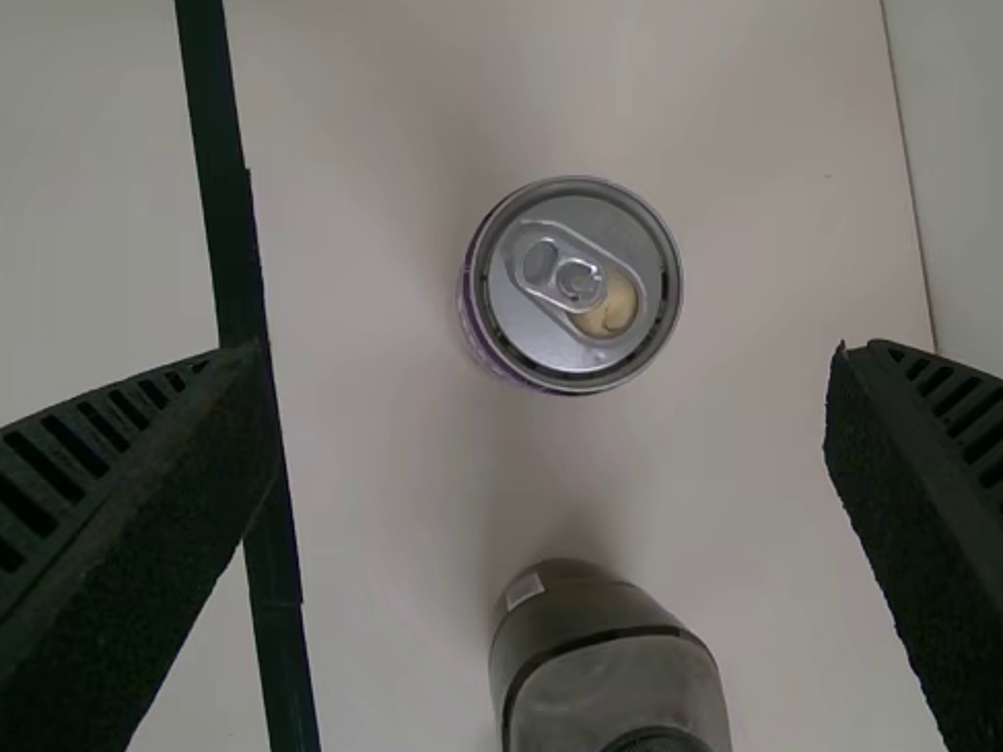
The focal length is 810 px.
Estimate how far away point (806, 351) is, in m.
0.38
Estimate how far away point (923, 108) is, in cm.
38.5
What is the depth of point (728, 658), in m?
0.36
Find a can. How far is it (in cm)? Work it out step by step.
Position in the image: (569, 295)
Endpoints: (468, 251), (676, 320)
Apparent size = sqrt((676 - 468)^2 + (320 - 251)^2) = 219 px
Real size ≈ 5.6 cm
Depth = focal length * real size / apparent size = 810 * 5.6 / 219 = 20.7 cm
